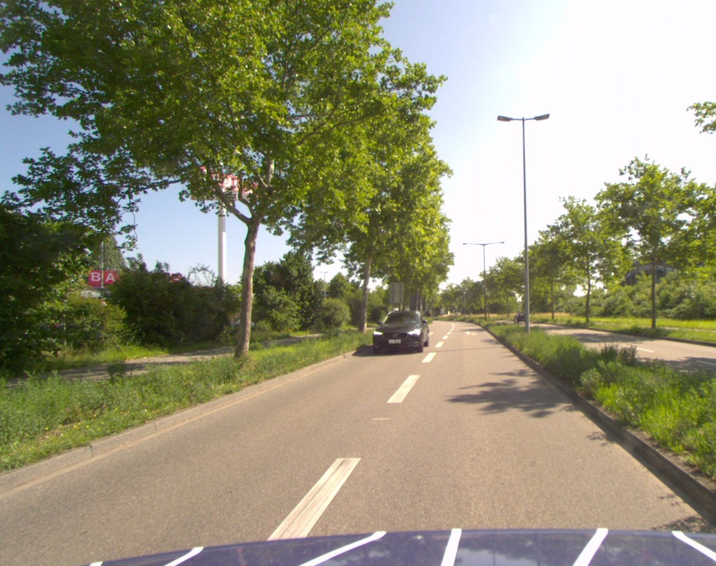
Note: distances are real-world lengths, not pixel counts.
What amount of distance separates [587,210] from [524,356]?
2975 centimetres

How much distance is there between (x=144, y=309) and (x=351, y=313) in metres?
31.9

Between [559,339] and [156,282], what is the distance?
686 inches

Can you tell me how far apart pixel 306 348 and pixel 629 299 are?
59670mm

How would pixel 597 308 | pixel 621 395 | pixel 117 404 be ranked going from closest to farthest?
pixel 621 395 < pixel 117 404 < pixel 597 308

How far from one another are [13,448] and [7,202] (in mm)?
9125

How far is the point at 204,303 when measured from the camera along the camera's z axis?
79.6ft

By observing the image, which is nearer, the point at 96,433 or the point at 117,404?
the point at 96,433

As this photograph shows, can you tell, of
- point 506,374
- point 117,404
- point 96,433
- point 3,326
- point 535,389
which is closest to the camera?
point 96,433

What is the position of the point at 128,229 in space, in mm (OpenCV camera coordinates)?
(-6587, -1546, 15210)

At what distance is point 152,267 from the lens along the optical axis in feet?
73.5

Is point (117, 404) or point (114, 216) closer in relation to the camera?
point (117, 404)

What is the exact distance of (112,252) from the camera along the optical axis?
1516 centimetres

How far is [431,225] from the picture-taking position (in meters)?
27.9

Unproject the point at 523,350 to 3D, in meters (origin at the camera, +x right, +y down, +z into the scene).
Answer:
(5.66, 2.25, 13.66)

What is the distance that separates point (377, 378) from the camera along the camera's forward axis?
436 inches

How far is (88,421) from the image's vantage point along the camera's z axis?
7088mm

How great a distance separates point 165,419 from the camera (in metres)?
7.08

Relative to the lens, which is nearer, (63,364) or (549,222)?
(63,364)

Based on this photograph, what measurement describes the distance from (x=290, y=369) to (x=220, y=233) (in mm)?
55198

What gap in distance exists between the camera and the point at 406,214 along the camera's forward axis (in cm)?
2459

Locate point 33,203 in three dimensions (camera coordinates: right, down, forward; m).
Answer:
(-7.60, -1.86, 12.90)

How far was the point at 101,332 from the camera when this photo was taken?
62.4ft
